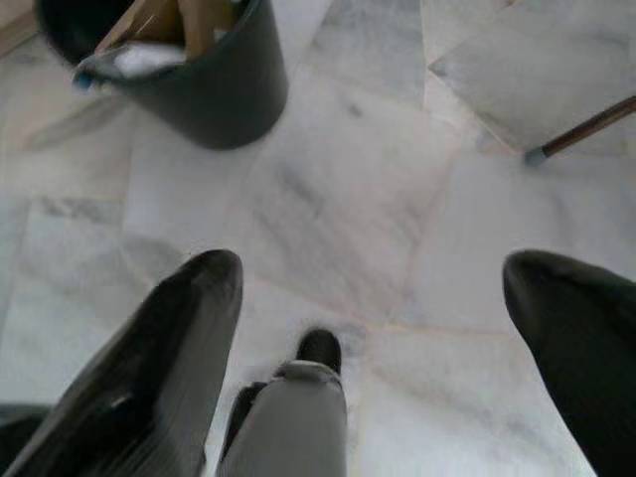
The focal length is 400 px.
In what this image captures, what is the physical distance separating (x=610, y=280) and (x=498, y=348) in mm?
607

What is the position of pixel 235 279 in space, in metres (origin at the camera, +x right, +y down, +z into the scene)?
(-0.019, 0.011, 0.093)

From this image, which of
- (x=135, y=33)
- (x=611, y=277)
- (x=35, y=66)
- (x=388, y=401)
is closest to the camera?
(x=611, y=277)

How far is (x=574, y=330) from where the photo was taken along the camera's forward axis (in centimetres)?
7.4

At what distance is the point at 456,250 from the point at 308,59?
42.8cm

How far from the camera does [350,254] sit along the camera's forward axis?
661mm

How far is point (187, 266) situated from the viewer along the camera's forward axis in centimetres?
8.1

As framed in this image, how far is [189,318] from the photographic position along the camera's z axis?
0.219 feet

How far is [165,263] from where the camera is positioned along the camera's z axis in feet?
2.309

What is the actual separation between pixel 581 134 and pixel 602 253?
18.6cm

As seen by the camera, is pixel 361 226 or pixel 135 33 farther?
pixel 361 226

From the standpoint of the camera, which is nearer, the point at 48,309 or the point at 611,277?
the point at 611,277

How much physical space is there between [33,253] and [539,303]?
873mm

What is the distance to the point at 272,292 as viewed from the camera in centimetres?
66.6

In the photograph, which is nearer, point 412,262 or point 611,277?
point 611,277

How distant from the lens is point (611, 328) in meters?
0.065

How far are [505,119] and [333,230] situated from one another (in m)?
0.342

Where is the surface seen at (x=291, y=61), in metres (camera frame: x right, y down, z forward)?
(-0.046, -0.309, 0.737)

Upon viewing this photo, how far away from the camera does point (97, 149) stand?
77.4cm

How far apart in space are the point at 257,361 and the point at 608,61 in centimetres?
76.0

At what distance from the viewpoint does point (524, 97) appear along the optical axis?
0.675 m

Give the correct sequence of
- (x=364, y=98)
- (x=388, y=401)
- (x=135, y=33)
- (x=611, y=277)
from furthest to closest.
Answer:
(x=364, y=98)
(x=388, y=401)
(x=135, y=33)
(x=611, y=277)

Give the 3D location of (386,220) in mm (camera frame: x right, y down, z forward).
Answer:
(114, -17, 665)
